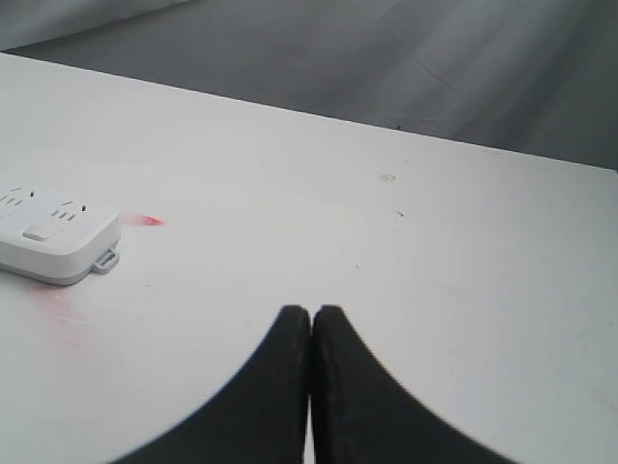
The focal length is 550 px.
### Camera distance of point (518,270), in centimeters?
It's roughly 46.5 centimeters from the lens.

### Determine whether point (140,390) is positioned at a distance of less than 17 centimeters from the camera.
No.

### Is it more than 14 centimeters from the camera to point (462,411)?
Yes.

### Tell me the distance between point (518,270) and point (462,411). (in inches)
Approximately 6.7 inches.

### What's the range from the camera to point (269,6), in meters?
Depth: 0.901 meters.

